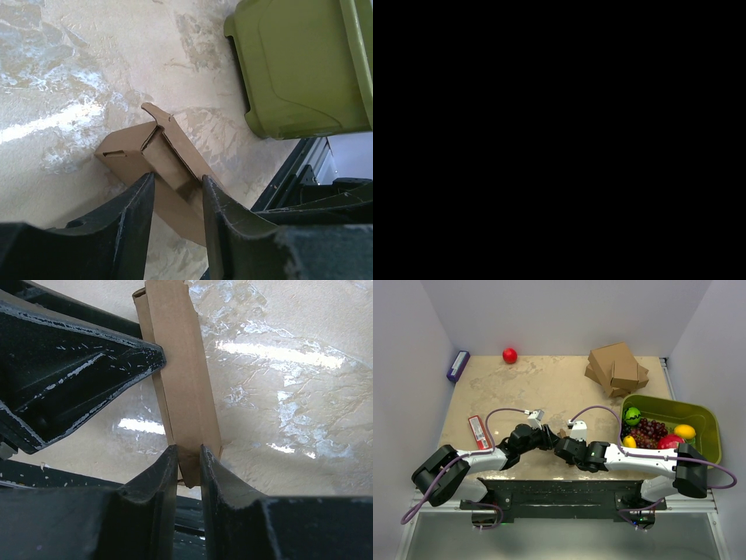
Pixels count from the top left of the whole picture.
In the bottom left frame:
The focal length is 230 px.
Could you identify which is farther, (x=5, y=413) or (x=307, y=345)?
(x=307, y=345)

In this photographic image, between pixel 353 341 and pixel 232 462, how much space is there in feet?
0.517

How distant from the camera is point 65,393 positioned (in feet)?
0.378

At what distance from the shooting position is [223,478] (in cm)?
9.2

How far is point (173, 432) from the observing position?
0.152m

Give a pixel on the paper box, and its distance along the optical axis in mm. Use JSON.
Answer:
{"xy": [183, 379], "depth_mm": 144}

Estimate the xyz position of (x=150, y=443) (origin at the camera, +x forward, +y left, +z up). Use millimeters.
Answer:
(246, 43, -21)

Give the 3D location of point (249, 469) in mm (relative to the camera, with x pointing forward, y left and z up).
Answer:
(236, -60, -47)

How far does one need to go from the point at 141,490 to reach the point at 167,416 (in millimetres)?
86

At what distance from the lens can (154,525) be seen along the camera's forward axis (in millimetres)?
54

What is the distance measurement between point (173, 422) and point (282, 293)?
160 mm

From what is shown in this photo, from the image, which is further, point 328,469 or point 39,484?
point 39,484

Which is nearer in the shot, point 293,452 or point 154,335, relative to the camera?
point 154,335

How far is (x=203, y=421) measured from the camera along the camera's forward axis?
0.151 metres

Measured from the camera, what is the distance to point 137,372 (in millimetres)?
131

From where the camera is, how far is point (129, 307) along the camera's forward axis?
22.6 cm

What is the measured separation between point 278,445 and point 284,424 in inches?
0.83

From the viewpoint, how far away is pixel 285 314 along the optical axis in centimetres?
20.8
